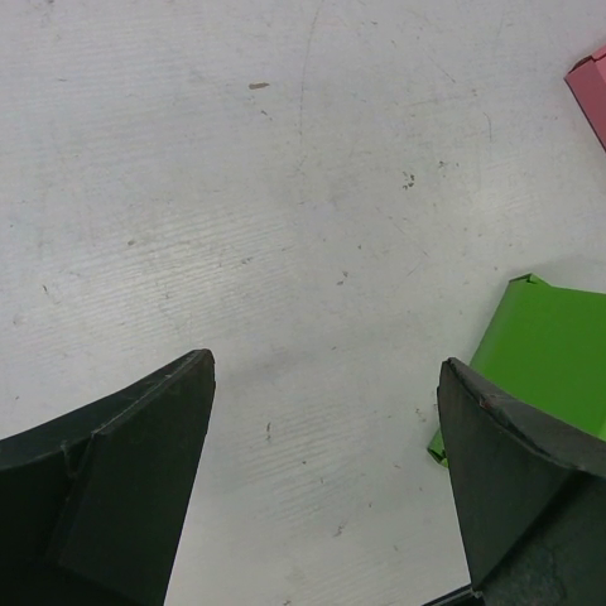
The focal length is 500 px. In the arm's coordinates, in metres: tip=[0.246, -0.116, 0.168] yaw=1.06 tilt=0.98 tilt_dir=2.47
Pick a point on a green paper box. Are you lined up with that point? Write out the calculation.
Green paper box: at (600, 360)
Going straight down, the gripper lands at: (275, 356)
Error right in the image ≈ 0.154 m
Error up in the image ≈ 0.001 m
Image right, in the arm's axes = (cos(yaw), sin(yaw)) = (cos(1.06), sin(1.06)) = (0.489, 0.872)
Image up, in the arm's axes = (-sin(yaw), cos(yaw)) = (-0.872, 0.489)
Move = error right * image right + error up * image up = 0.154 * (0.489, 0.872) + 0.001 * (-0.872, 0.489) = (0.074, 0.135) m
Goal = tip + move = (0.246, -0.116) + (0.074, 0.135) = (0.320, 0.019) m
Length of the move = sqrt(0.074^2 + 0.135^2) = 0.154 m
Lined up (within 0.02 m)? 0.154 >= 0.02, so no
